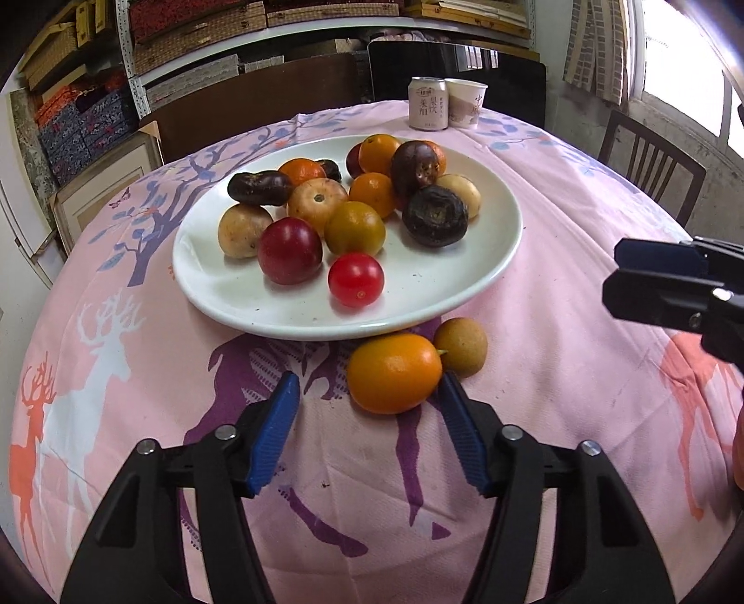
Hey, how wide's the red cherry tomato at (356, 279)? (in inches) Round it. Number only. 1
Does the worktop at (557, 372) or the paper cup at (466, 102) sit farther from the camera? paper cup
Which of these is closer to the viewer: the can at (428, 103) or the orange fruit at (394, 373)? orange fruit
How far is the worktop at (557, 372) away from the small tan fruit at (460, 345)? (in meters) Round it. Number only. 0.06
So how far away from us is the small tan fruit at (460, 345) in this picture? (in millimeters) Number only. 121
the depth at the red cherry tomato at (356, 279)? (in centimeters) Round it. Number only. 14
